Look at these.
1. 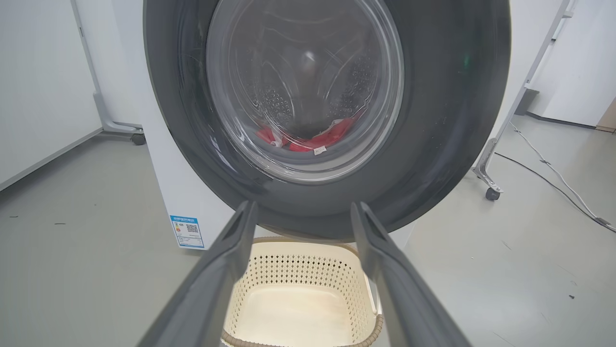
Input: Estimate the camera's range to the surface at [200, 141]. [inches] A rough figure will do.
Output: Measured from the camera, the surface at [200, 141] is 17 inches away.
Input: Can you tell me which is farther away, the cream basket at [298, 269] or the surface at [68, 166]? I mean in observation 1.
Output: Out of the cream basket at [298, 269] and the surface at [68, 166], the one further from the camera is the surface at [68, 166].
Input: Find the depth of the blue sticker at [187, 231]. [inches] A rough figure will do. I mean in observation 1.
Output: From the lens, the blue sticker at [187, 231] is about 23 inches away.
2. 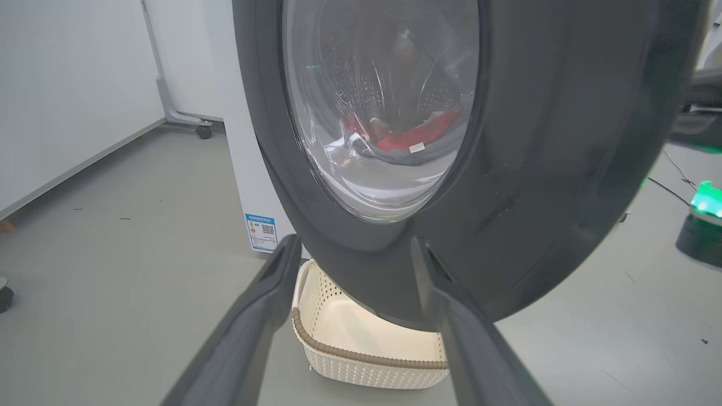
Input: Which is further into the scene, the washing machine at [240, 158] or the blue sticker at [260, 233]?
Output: Out of the washing machine at [240, 158] and the blue sticker at [260, 233], the one further from the camera is the blue sticker.
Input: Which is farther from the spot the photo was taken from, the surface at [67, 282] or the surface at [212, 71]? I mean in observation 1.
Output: Of the surface at [67, 282] and the surface at [212, 71], the one farther from the camera is the surface at [67, 282].
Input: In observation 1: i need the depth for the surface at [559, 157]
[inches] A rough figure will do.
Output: The distance from the camera to the surface at [559, 157] is 64 inches.
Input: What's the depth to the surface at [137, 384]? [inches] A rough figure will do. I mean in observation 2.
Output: The camera sees the surface at [137, 384] at a depth of 17 inches.
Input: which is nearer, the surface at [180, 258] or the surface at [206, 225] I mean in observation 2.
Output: Of the surface at [180, 258] and the surface at [206, 225], the camera is closer to the surface at [180, 258].
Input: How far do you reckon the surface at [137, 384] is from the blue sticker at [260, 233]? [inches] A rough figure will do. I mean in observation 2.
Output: The segment joining the surface at [137, 384] and the blue sticker at [260, 233] has a length of 13 inches.
